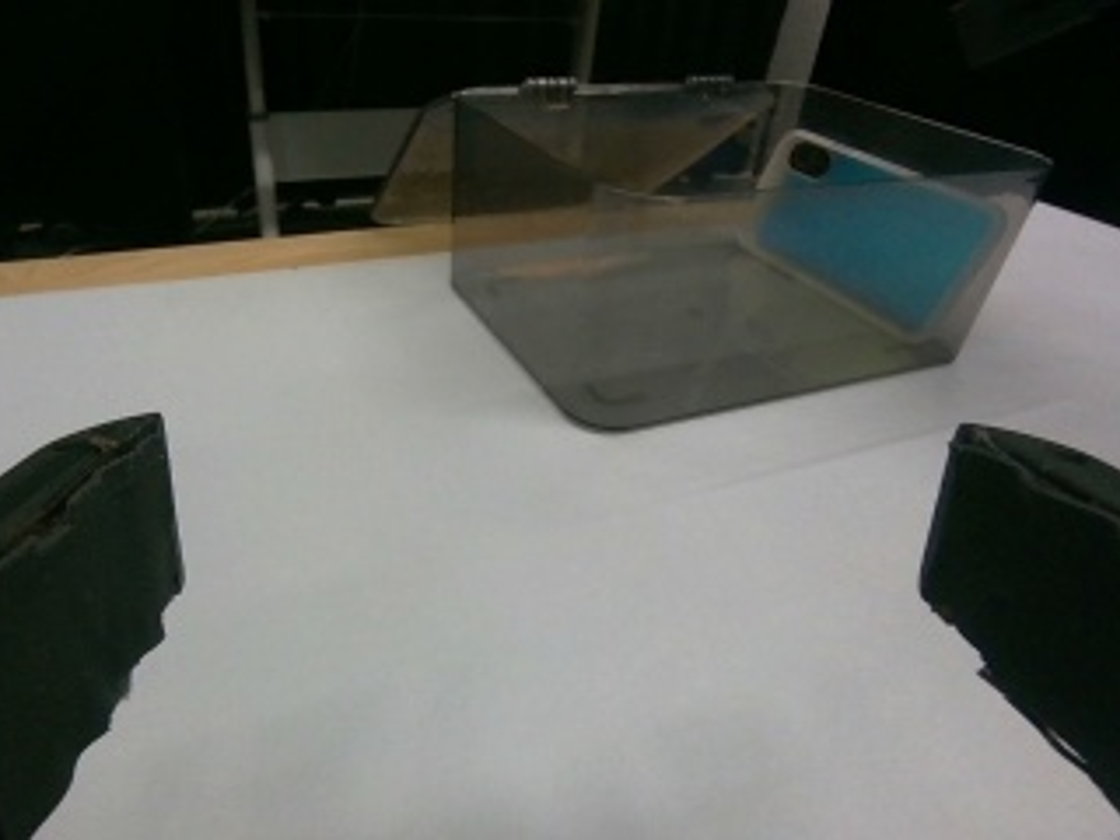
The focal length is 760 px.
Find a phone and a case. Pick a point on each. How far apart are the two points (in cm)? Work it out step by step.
Phone: pixel (873, 232), depth ≈ 30.3 cm
Case: pixel (733, 239), depth ≈ 27.6 cm
Gap in the image plane ≈ 6.6 cm
Depth gap = 30.3 - 27.6 = 2.7 cm
Straight-line distance = sqrt(gap in the image plane^2 + depth gap^2) = sqrt(6.6^2 + 2.7^2) = 7.1 cm
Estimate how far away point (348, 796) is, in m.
0.182
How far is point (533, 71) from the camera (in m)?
1.907
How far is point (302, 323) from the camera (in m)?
0.372
